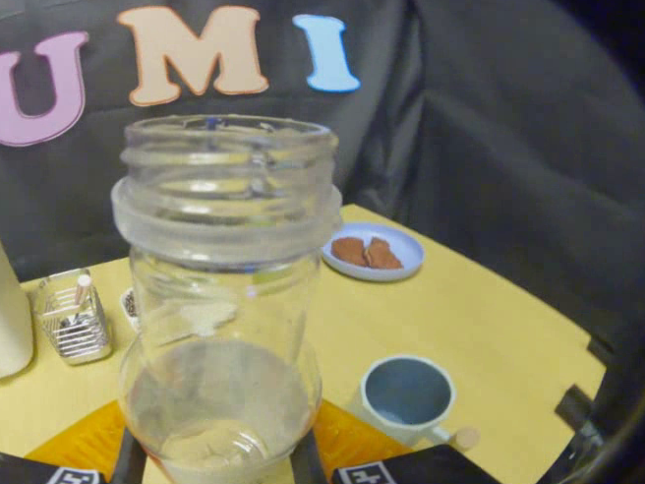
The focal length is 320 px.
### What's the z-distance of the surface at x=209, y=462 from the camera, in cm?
7.4

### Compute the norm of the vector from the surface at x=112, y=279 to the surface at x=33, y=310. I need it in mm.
150

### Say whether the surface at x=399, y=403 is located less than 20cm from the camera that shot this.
Nope.

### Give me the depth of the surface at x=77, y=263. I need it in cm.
58.0

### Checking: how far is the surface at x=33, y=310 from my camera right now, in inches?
13.1

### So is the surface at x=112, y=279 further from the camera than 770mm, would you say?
Nope.

